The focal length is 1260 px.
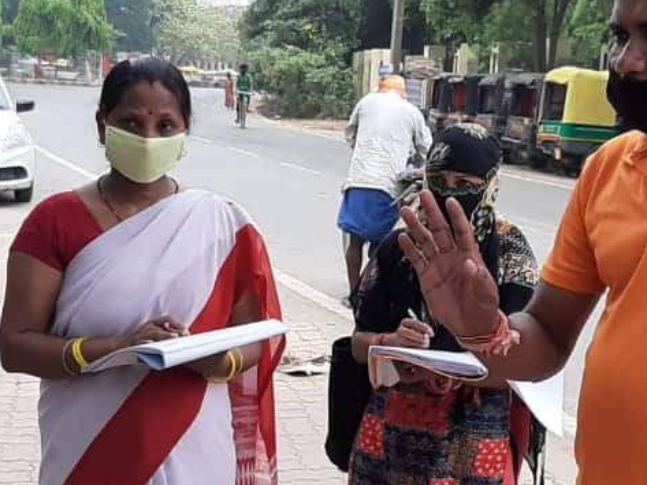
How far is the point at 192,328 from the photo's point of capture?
9.24ft

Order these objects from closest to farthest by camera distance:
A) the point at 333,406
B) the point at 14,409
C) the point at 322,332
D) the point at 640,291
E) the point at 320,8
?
the point at 640,291 < the point at 333,406 < the point at 14,409 < the point at 322,332 < the point at 320,8

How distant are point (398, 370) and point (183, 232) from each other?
64cm

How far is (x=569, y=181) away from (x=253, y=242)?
1963cm

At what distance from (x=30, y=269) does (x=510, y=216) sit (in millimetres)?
12056

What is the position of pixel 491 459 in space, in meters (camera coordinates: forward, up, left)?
(3.14, -0.55, -0.42)

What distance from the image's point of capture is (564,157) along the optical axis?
2239 cm

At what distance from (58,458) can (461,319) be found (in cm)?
112

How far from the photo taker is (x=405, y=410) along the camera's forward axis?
10.3ft

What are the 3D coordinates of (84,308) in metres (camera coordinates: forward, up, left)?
(2.77, -0.14, 0.53)

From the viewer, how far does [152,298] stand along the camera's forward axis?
2776 millimetres

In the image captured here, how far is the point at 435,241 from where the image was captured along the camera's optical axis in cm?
211

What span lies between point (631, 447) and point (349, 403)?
1.41 metres

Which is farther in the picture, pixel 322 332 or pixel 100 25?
pixel 100 25

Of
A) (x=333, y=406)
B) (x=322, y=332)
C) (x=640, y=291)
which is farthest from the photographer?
(x=322, y=332)

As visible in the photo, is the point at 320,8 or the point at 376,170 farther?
the point at 320,8

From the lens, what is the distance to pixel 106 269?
279 centimetres

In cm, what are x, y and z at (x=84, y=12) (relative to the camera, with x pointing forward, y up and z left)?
(6786, 1221, 1273)

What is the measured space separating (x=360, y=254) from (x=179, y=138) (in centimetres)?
569

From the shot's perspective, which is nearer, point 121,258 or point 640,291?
point 640,291

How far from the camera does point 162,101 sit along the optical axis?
118 inches

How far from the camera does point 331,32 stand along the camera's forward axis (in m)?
42.2

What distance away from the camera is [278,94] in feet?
137
